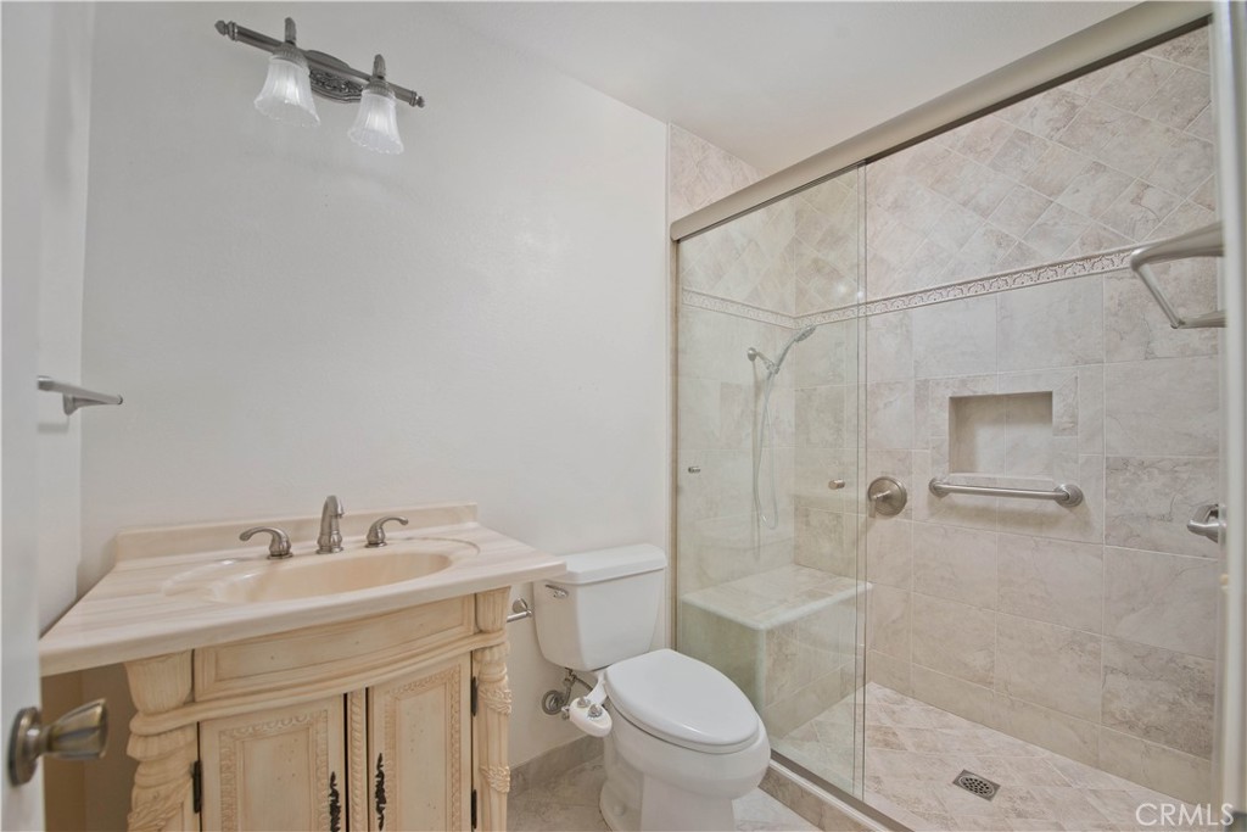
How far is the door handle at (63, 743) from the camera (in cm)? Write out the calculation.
Edge pixels: (8, 743), (107, 743)
Real size ≈ 9.0 cm
Size in the image = 107 - 8 = 99 px
Focal length ≈ 490 px
Distance from the camera = focal length * real size / size in the image = 490 * 9.0 / 99 = 44.5 cm
